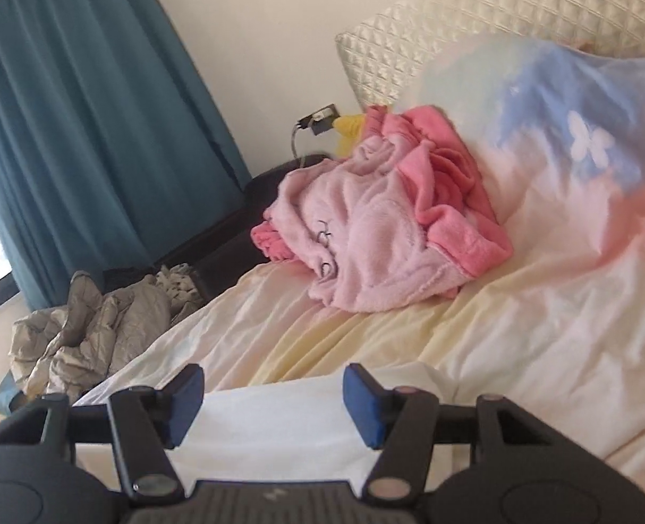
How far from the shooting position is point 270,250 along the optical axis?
84.6 centimetres

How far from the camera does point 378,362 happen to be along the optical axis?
39.8cm

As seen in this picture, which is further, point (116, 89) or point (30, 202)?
point (116, 89)

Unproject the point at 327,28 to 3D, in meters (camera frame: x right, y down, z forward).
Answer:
(0.037, -0.784, 1.175)

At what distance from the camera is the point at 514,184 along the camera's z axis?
1.488 ft

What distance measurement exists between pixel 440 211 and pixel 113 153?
159.1 cm

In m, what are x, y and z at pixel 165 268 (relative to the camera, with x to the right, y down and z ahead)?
(-0.672, 0.027, 1.615)

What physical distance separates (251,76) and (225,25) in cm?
27.2

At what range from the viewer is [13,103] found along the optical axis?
1241 millimetres

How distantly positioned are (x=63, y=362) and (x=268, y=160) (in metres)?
1.270

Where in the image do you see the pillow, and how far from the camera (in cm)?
[521,117], 43.4 cm

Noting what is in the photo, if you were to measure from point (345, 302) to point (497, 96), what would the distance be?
351mm

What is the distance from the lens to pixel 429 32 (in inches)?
34.72

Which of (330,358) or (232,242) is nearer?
(330,358)

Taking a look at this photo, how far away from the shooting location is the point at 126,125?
1.592 metres

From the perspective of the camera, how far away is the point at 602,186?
352 millimetres

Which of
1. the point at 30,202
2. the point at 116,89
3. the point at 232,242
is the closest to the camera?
the point at 232,242

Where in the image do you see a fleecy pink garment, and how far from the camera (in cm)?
(383, 233), 49.6 cm

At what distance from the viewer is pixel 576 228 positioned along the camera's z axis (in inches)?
14.79
